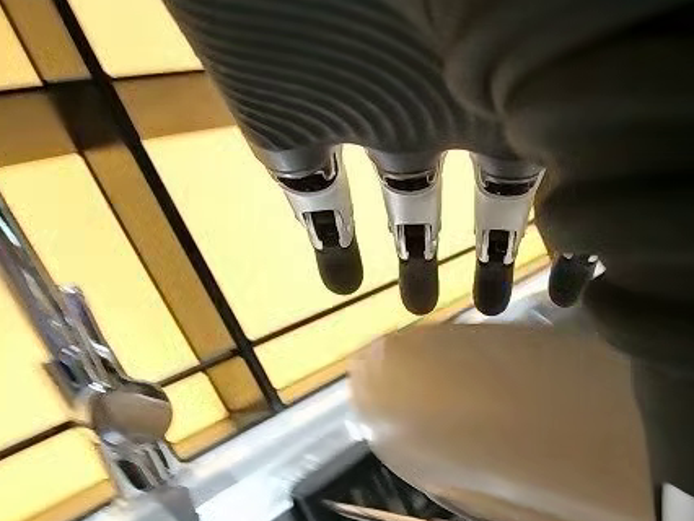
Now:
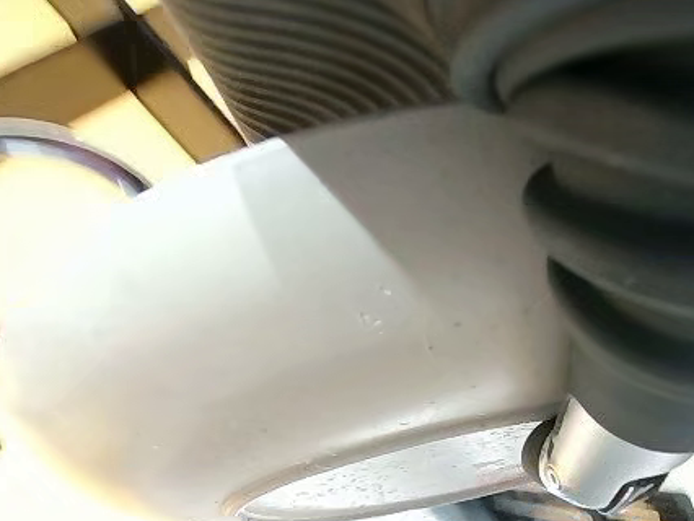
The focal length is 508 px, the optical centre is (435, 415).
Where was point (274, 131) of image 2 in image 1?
on the gripper
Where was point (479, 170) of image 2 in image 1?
moved
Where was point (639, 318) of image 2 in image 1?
on the gripper
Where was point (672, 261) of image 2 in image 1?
on the gripper
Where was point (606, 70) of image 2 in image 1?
on the gripper
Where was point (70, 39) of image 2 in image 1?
out of view
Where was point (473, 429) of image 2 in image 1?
moved
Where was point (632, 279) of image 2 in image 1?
on the gripper
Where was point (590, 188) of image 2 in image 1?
on the gripper
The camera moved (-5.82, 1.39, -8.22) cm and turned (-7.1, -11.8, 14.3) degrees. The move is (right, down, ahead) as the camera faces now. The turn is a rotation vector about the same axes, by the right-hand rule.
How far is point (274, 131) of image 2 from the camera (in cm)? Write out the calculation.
Same point in image 1: it moves with the camera, so can't triangulate
Estimated depth ≈ 8.3 cm
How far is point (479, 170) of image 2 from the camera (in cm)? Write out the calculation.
Same point in image 1: it moved, so can't triangulate
Estimated depth ≈ 7.5 cm
